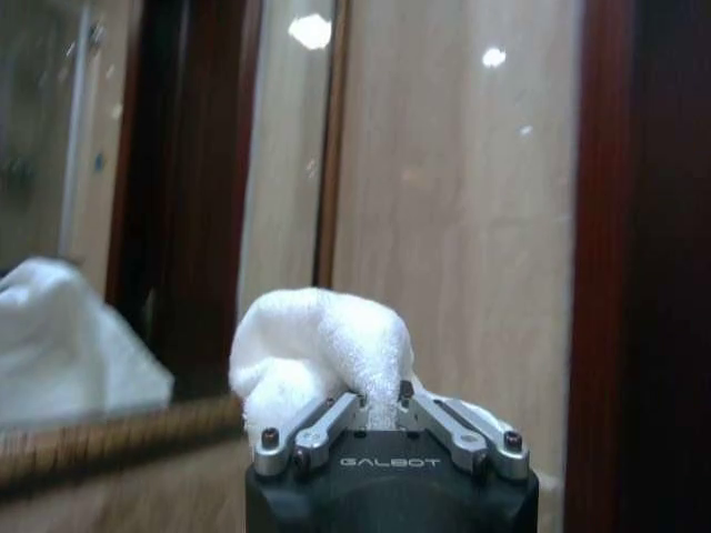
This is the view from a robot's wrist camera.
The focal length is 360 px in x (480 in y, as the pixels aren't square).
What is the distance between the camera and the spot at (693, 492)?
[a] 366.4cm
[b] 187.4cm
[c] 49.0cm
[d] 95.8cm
c
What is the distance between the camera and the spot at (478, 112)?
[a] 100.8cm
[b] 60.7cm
b
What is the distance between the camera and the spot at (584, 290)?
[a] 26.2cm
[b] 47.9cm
b
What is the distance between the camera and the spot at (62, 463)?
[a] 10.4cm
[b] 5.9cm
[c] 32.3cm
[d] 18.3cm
c
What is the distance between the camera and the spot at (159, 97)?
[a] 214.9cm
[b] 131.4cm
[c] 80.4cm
b
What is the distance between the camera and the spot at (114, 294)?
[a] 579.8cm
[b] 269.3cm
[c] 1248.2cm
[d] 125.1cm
d
